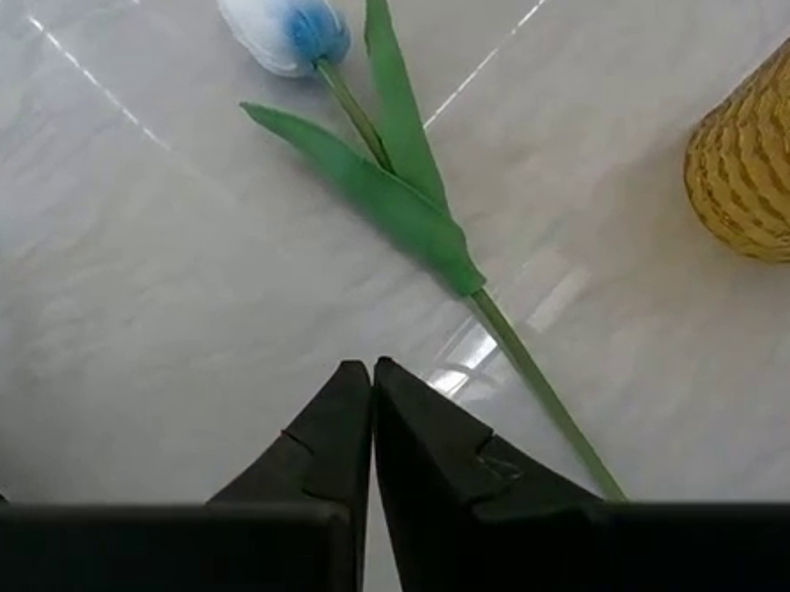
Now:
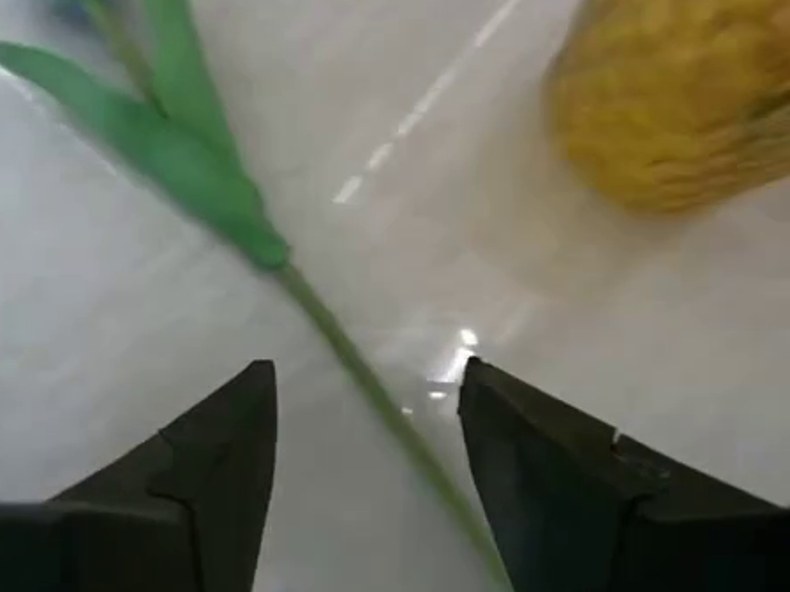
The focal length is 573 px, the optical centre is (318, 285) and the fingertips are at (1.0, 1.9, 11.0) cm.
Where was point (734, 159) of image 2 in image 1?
out of view
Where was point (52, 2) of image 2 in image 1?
[298, 75]
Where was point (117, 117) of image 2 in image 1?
[353, 172]
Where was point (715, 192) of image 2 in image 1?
out of view
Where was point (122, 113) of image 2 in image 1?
[358, 170]
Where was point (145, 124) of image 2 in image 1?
[378, 180]
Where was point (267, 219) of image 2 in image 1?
[469, 257]
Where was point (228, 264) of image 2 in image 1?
[432, 288]
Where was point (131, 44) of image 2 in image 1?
[361, 113]
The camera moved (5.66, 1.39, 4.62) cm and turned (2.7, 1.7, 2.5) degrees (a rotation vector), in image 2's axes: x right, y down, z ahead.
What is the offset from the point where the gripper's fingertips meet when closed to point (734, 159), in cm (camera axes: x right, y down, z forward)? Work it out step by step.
In image 1: out of view, so can't triangulate
Depth by eye ≈ 11.0 cm
Right of the camera = (x − centre x) × depth / focal length = (734 − 318) × 11.0 / 573 = 8.0 cm
Down from the camera = (y − centre y) × depth / focal length = (159 − 285) × 11.0 / 573 = -2.4 cm
Offset = (right, down, depth) − fingertips = (8.0, -2.4, 11.0) − (1.0, 1.9, 11.0) = (7.0, -4.3, 0.0) cm
If I closed now, would that point be between the fingertips? no
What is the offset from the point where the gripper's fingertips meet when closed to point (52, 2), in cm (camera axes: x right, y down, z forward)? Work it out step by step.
In image 1: (298, 75)
Lens distortion: small
With the camera's turn undone = (298, 75) rotated by (-2.7, -1.7, -2.5) degrees = (273, 106)
Shift in x = 273 − 52 = 221 px
Pixels from centre = 273 − 318 = -45 px
Depth = (focal length × move right − pixels from centre × move ahead) / shift = (573 × 5.66 − (-45) × 4.62) / 221 = (3243.18 − (-207.9)) / 221 = 3451.08 / 221 = 15.6 cm
Right of the camera ≈ -7.4 cm
Down from the camera ≈ -7.8 cm
Offset = (right, down, depth) − fingertips = (-7.4, -7.8, 15.6) − (1.0, 1.9, 11.0) = (-8.4, -9.7, 4.6) cm
If I closed now, would that point be between the fingertips? no
